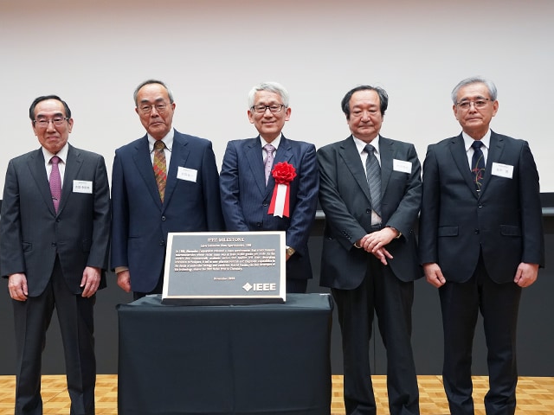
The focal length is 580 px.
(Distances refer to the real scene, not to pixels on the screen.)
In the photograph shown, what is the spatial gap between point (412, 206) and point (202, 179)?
3.51ft

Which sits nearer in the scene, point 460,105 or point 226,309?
point 226,309

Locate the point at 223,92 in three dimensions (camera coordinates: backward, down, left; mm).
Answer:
(-4433, -883, 407)

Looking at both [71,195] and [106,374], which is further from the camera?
[106,374]

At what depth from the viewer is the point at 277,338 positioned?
2.06m

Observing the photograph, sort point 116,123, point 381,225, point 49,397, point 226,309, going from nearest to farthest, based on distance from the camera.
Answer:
point 226,309 → point 381,225 → point 49,397 → point 116,123

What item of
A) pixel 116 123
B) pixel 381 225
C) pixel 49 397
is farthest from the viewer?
pixel 116 123

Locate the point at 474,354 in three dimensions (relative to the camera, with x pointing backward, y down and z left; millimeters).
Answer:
(-4324, 1082, -1458)

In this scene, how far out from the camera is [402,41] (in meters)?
4.38

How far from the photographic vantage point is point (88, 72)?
4464 mm

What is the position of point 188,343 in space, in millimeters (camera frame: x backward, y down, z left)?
(-2058, 484, 315)

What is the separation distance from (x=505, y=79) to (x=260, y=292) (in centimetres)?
313

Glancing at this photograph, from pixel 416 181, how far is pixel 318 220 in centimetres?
143

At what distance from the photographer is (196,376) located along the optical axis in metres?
2.05

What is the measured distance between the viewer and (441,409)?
3.41m

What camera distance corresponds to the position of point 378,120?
296cm

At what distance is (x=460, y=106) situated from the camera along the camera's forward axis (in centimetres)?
296

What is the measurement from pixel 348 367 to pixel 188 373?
112 centimetres

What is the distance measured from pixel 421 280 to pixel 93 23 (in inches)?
125

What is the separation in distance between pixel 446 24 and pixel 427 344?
238 centimetres

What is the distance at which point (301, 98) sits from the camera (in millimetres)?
4416

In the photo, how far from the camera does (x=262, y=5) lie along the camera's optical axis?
4424mm

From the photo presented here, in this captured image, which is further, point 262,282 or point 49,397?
point 49,397
